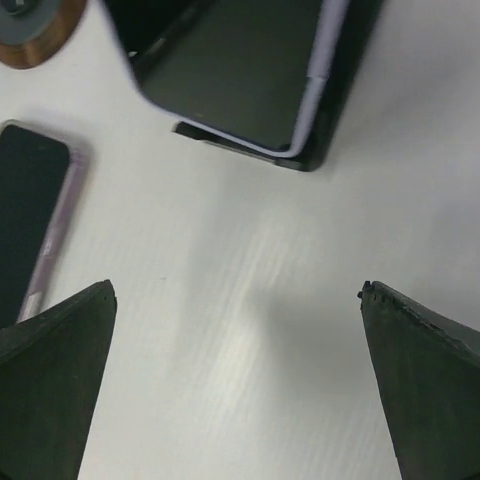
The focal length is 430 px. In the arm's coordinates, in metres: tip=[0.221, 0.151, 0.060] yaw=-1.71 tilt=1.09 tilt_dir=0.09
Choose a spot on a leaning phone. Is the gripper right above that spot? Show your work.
Leaning phone: pixel (240, 70)
Where the gripper would land: (282, 294)
Offset right in the image ≈ 0.008 m (as if seen from straight overhead; perspective puts the point's pixel left of the landing spot)
Offset up in the image ≈ 0.070 m
Image right, in the arm's axes = (cos(yaw), sin(yaw)) = (cos(-1.71), sin(-1.71)) = (-0.139, -0.990)
Image up, in the arm's axes = (-sin(yaw), cos(yaw)) = (0.990, -0.139)
Move = offset right × image right + offset up × image up = 0.008 × (-0.139, -0.990) + 0.070 × (0.990, -0.139) = (0.068, -0.018) m
Goal = tip + move = (0.221, 0.151) + (0.068, -0.018) = (0.289, 0.133) m
Distance to move = √(0.068² + (-0.018)²) = 0.070 m
Lined up (within 0.02 m)? 0.070 ≥ 0.02, so no
